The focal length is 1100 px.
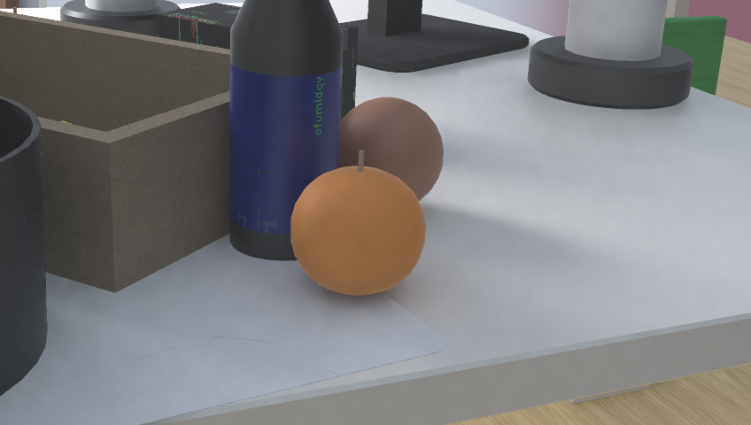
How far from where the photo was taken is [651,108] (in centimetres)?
91.1

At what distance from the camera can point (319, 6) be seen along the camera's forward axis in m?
0.54

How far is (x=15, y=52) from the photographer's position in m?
0.77

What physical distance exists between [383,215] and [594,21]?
475 mm

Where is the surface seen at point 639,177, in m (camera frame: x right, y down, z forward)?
(0.177, -0.023, 0.737)

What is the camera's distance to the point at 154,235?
54.6cm

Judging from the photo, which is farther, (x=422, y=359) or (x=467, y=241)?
(x=467, y=241)

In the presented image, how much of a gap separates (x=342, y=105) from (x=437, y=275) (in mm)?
274

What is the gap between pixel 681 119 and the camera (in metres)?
0.89

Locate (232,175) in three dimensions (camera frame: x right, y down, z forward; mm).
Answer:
(-75, -19, 575)

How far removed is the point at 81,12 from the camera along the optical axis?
39.54 inches

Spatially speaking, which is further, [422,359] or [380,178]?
[380,178]

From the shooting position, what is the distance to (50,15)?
45.93 inches

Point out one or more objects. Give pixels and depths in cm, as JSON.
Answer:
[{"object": "ball", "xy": [393, 142], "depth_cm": 61.4}]

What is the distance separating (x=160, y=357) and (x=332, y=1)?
92.2cm

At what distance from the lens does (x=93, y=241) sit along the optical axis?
0.52 meters

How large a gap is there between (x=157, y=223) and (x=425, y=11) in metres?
0.81

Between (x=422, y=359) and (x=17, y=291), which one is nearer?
(x=17, y=291)
